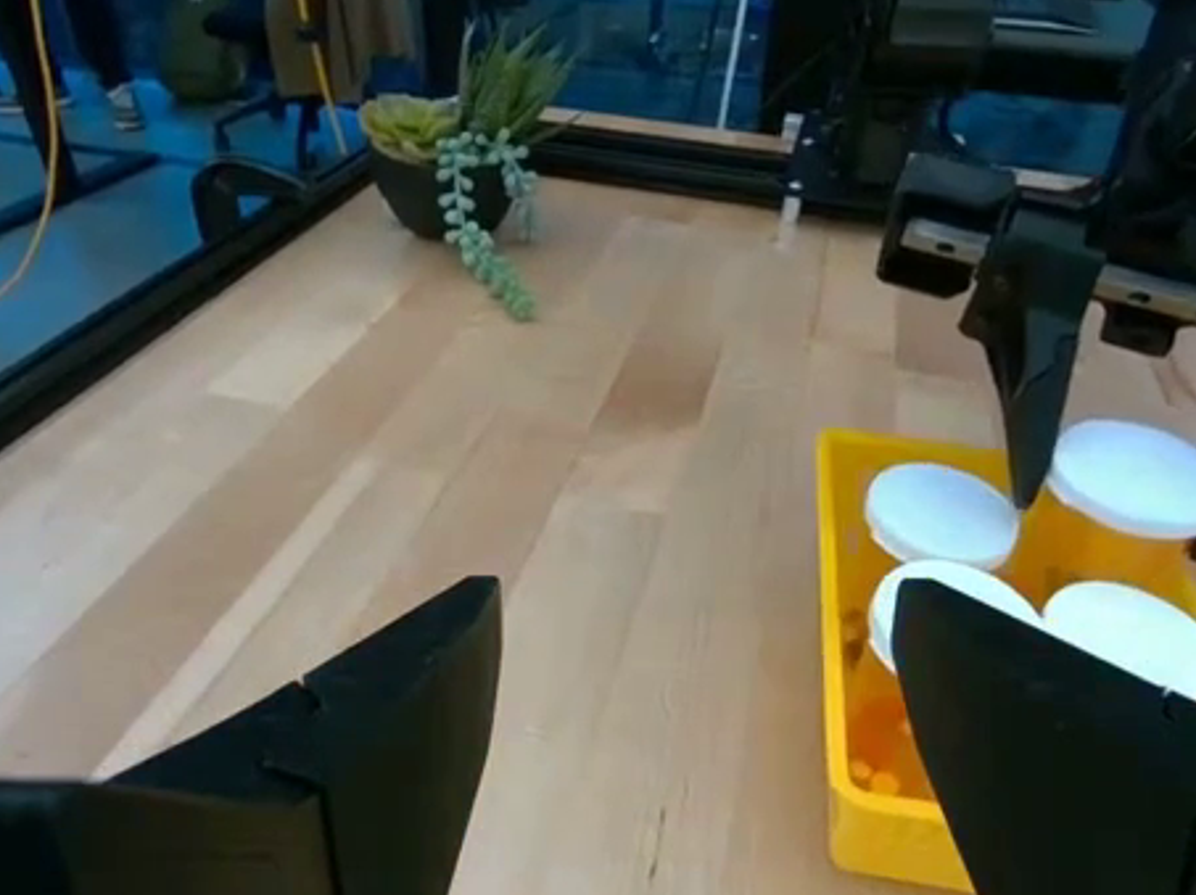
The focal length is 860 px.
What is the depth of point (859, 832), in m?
0.225
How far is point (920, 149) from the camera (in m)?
0.598
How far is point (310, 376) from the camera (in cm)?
43.8
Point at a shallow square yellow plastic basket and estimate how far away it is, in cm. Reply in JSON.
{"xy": [891, 840], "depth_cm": 22.2}
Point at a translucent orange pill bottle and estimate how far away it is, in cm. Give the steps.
Pixel: (1131, 500)
Endpoints: (1042, 492), (1183, 552)
Size in pixels = √((1183 − 1042)² + (552 − 492)²) = 153 px
Real size ≈ 4.3 cm
Depth = focal length × real size ÷ size in pixels = 860 × 4.3 ÷ 153 = 24.2 cm
